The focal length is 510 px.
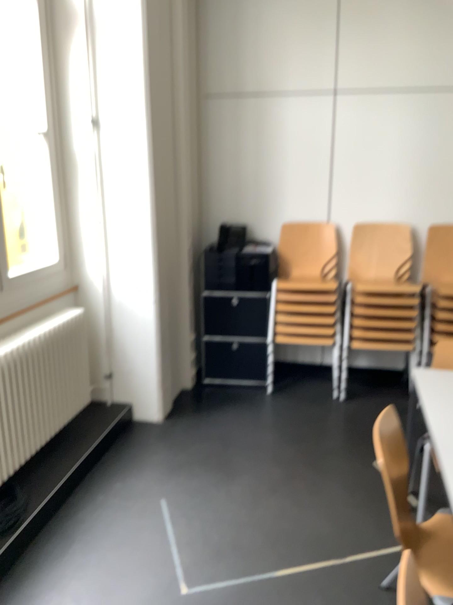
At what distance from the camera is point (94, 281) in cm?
322

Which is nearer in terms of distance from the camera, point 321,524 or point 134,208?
point 321,524

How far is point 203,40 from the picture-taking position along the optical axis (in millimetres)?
3779

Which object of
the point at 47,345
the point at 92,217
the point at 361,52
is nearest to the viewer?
the point at 47,345

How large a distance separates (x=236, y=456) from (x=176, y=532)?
674mm

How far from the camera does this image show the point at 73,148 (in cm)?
297

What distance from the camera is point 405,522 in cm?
164

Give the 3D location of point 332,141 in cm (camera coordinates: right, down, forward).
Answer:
(79, -113, 374)

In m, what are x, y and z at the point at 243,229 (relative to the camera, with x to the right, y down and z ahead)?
(0.14, -0.53, 4.04)

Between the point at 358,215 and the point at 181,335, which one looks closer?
the point at 181,335

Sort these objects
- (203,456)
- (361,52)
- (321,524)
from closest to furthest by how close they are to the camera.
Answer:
(321,524), (203,456), (361,52)

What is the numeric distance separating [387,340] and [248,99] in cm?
204

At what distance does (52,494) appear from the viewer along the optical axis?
2.39 metres

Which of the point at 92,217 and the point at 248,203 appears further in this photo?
the point at 248,203

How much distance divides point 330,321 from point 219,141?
1.62 metres

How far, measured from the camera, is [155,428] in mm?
3205

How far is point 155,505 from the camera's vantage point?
8.05 ft

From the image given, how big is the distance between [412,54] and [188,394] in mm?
2839

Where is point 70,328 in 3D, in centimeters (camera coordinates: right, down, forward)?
(-86, 18, 284)

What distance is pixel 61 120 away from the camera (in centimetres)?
288

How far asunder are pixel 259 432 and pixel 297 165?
1978mm

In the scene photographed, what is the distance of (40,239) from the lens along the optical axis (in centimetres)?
305

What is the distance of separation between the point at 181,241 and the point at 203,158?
2.84 feet
